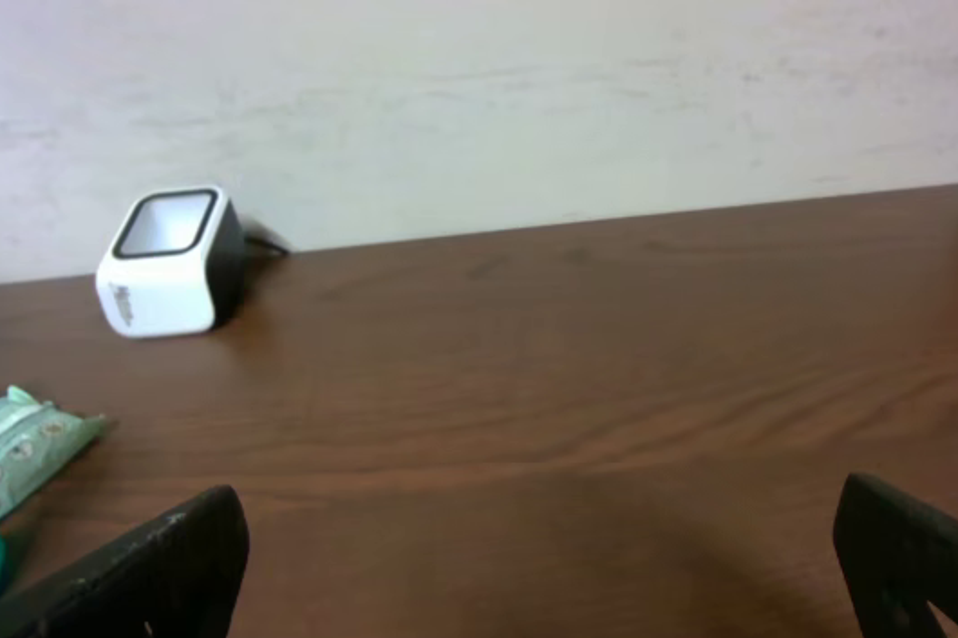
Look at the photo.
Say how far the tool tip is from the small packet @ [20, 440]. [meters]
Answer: 0.382m
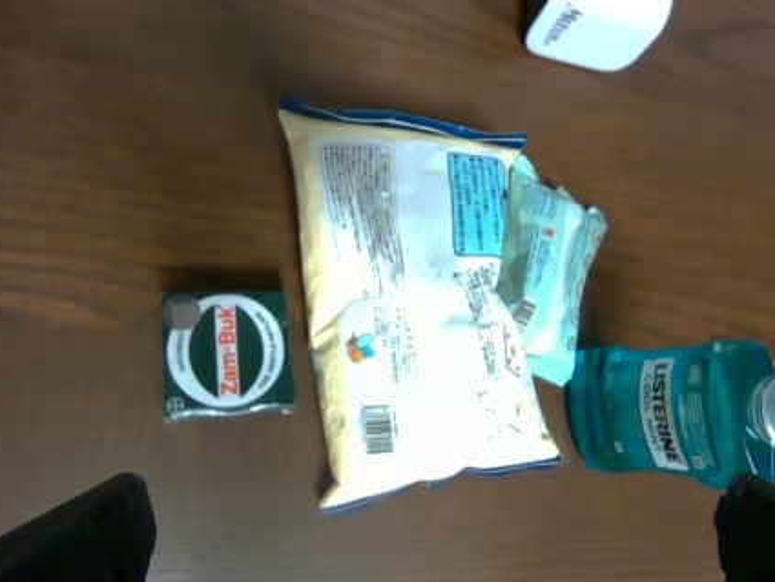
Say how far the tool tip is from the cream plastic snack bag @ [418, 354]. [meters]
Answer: 0.213m
